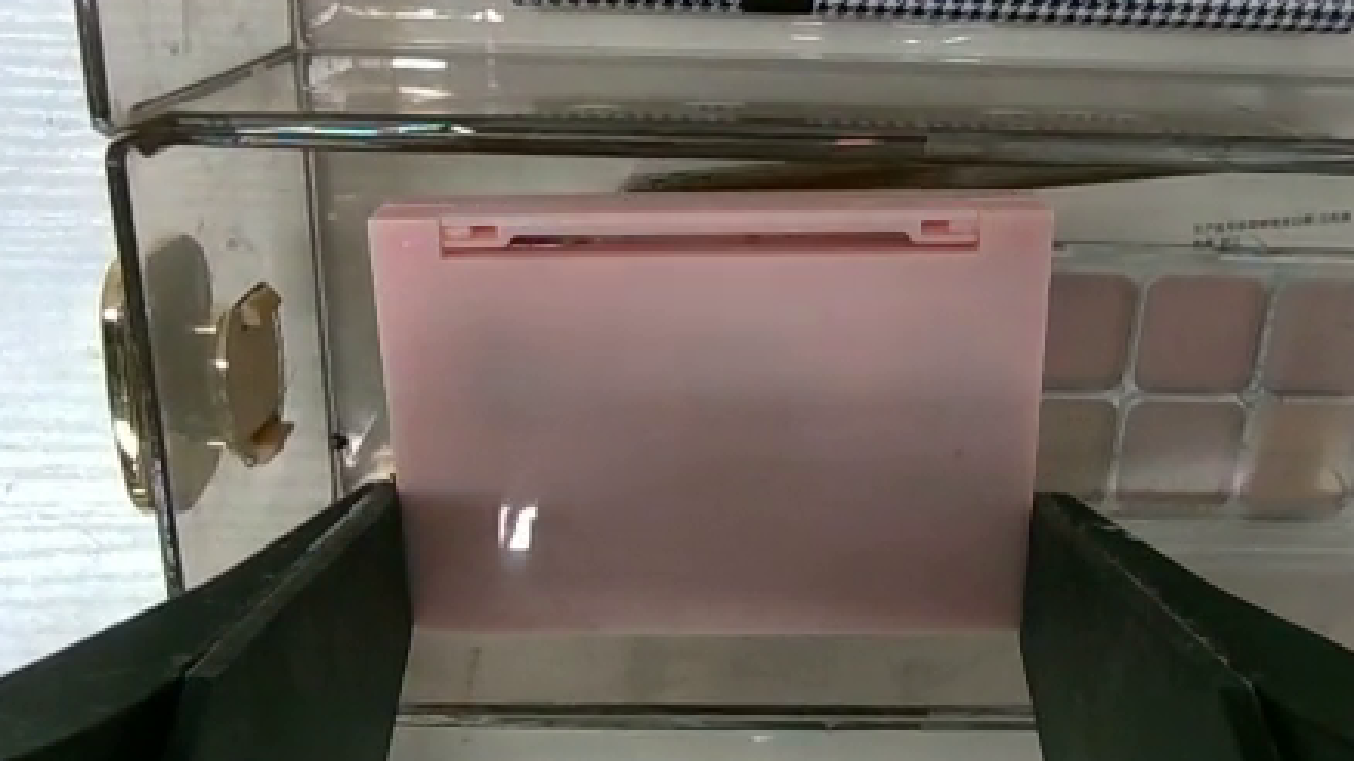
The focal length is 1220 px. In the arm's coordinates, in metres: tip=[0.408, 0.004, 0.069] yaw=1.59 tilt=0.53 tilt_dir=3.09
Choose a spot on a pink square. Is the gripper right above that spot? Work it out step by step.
Pink square: pixel (712, 382)
Spot straight below the gripper: (712, 514)
Offset right in the image ≈ 0.000 m
Offset up in the image ≈ 0.020 m
Image right, in the arm's axes = (cos(yaw), sin(yaw)) = (cos(1.59), sin(1.59)) = (-0.019, 1.000)
Image up, in the arm's axes = (-sin(yaw), cos(yaw)) = (-1.000, -0.019)
Move = offset right × image right + offset up × image up = 0.000 × (-0.019, 1.000) + 0.020 × (-1.000, -0.019) = (-0.020, 0.000) m
Goal = tip + move = (0.408, 0.004) + (-0.020, 0.000) = (0.388, 0.004) m
Length of the move = √((-0.020)² + 0.000²) = 0.02000 m
Lined up (within 0.02 m)? 0.02000 ≥ 0.02, so no
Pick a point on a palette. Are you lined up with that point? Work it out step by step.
Palette: pixel (1281, 397)
Spot straight below the gripper: (712, 514)
Offset right in the image ≈ 0.093 m
Offset up in the image ≈ -0.005 m (as if seen from straight overhead; perspective puts the point's pixel above the landing spot)
Image right, in the arm's axes = (cos(yaw), sin(yaw)) = (cos(1.59), sin(1.59)) = (-0.019, 1.000)
Image up, in the arm's axes = (-sin(yaw), cos(yaw)) = (-1.000, -0.019)
Move = offset right × image right + offset up × image up = 0.093 × (-0.019, 1.000) + (-0.005) × (-1.000, -0.019) = (0.003, 0.093) m
Goal = tip + move = (0.408, 0.004) + (0.003, 0.093) = (0.411, 0.097) m
Length of the move = √(0.003² + 0.093²) = 0.093 m
Lined up (within 0.02 m)? 0.093 ≥ 0.02, so no
